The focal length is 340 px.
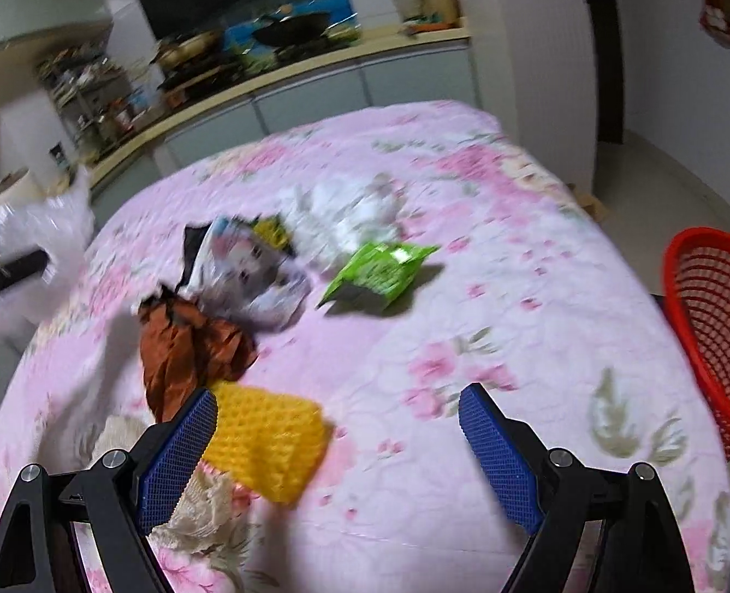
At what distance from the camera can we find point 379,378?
16.1 cm

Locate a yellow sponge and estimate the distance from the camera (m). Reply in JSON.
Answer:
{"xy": [270, 443], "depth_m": 0.129}

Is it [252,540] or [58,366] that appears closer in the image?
[252,540]

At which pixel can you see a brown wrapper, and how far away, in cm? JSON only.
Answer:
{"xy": [188, 353], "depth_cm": 15.1}

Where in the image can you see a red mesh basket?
[723, 336]

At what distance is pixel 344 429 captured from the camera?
14.6cm

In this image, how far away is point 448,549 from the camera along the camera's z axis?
97 millimetres

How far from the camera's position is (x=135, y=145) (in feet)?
2.878

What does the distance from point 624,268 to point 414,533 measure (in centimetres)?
19.4

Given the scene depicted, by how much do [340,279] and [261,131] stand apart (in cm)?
104.9

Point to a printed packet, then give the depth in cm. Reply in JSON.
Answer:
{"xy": [248, 271], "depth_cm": 19.4}

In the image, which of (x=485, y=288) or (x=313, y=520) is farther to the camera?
(x=485, y=288)

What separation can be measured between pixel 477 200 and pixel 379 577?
0.786 feet

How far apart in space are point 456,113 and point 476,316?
371 mm

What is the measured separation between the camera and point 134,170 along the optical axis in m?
0.879

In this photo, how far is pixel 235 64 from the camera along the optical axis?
110.5 centimetres

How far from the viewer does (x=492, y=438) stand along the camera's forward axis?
8.8 centimetres

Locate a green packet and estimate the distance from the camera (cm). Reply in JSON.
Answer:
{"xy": [379, 271], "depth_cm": 18.2}

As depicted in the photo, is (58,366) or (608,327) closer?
(608,327)

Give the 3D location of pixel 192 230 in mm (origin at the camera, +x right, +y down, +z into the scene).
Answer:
(-124, -49, 217)

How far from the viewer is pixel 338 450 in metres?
0.139

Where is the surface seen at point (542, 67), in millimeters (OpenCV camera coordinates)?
(513, -634, 680)
